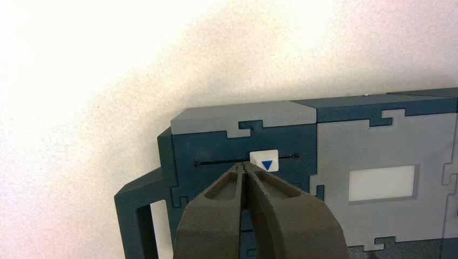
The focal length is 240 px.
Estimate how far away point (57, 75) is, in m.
0.23
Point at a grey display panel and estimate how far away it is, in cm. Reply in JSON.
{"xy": [381, 183], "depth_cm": 17.0}
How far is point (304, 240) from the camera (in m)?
0.07
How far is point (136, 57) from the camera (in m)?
0.23
